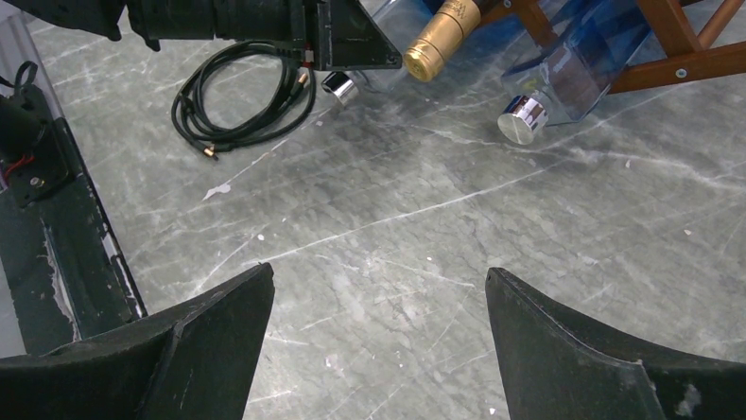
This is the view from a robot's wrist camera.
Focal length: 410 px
Query: Is the bottle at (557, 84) outside the sphere of radius 60 cm centered on the gripper fingertips? Write 1 for yes and 0 for no.
Result: 0
Query: Gripper stays still; the silver cap at (523, 118) moves. Left or right in the image to align?
Result: left
